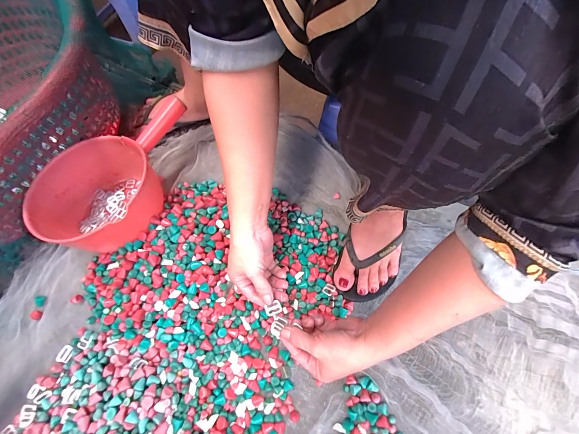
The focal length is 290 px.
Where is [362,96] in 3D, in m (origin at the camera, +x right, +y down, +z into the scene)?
(0.047, -0.077, 0.187)

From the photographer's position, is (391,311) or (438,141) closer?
(438,141)

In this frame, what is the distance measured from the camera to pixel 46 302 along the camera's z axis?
47.3 centimetres

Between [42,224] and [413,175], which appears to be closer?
[413,175]

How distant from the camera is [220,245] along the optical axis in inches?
18.57

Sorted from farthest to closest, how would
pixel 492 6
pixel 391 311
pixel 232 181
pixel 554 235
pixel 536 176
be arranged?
pixel 232 181 → pixel 391 311 → pixel 554 235 → pixel 536 176 → pixel 492 6

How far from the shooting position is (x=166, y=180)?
21.88 inches

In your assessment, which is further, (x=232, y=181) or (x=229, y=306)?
(x=229, y=306)

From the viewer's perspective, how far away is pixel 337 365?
0.325 metres

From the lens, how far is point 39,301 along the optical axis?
0.471m

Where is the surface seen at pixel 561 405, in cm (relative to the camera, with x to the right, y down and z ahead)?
(35.0, 24.4, 37.5)

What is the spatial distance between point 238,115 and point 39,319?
45.6cm

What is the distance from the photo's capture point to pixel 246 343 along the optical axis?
1.446ft

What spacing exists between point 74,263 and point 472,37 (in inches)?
23.87

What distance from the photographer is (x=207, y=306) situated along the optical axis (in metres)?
0.455

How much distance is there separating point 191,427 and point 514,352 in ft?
1.493

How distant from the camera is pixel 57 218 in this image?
1.609ft

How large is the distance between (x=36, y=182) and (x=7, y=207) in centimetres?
5.9

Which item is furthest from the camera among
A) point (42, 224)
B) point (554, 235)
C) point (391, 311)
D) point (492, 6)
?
point (42, 224)

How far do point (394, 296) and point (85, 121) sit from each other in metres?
0.559

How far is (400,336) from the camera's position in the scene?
12.03 inches

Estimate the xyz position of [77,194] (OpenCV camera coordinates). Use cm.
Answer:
(-37.4, -4.0, 51.4)

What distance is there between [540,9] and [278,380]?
46.0 cm
